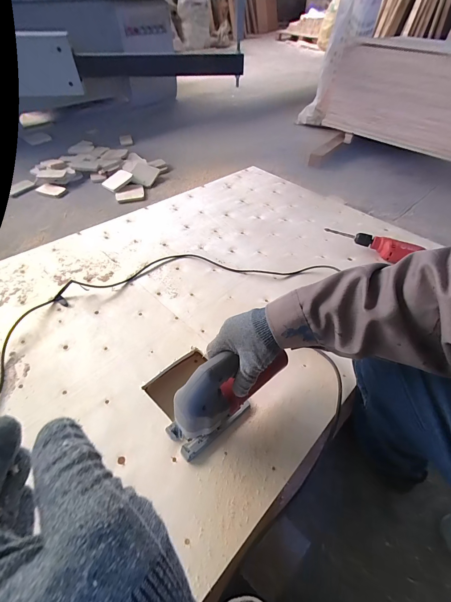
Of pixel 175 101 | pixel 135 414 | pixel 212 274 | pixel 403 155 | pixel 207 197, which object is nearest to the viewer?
pixel 135 414

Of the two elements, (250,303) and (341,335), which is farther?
(250,303)

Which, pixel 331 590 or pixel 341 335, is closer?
pixel 341 335

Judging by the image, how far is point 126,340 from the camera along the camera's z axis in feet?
2.12

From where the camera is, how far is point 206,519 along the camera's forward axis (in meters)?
0.42

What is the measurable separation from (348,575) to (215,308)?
619 millimetres

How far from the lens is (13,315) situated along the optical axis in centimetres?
68.0

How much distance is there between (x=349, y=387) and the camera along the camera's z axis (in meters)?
0.60

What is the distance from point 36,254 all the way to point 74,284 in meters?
0.22

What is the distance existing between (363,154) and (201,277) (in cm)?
129.9

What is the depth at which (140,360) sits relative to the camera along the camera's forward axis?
24.14 inches

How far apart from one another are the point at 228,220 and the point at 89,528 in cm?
98.3

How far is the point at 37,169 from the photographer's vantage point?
1568mm

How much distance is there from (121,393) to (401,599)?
2.199 feet

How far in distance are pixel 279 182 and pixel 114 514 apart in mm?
1283

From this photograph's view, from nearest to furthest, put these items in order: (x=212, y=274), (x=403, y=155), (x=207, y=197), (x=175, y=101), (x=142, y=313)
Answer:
1. (x=142, y=313)
2. (x=212, y=274)
3. (x=207, y=197)
4. (x=403, y=155)
5. (x=175, y=101)

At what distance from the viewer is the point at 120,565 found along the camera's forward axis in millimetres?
101

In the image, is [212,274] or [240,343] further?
[212,274]

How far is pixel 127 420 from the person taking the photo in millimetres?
522

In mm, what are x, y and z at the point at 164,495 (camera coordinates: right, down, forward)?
(-98, 309, 440)

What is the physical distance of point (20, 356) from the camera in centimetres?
60.6

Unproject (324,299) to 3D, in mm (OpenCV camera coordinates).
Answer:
(128, -2, 358)

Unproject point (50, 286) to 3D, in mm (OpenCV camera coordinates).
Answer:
(-478, -38, 754)
